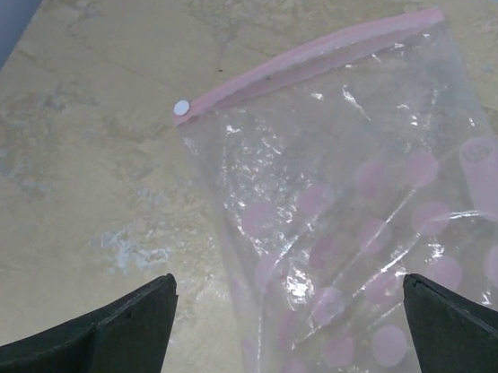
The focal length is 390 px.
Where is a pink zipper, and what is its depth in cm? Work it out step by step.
Position in the image: (378, 33)
Edge pixels: (299, 45), (311, 76)
Apparent size = √((311 − 299)² + (76 − 45)²) = 33 px
Physical size ≈ 2.9 cm
Distance = focal length × physical size ÷ apparent size = 390 × 2.9 ÷ 33 = 34.3 cm
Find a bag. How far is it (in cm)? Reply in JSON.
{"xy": [341, 143], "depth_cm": 34.6}
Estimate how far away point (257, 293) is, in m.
0.33
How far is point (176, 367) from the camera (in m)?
0.32
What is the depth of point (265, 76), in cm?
36.5
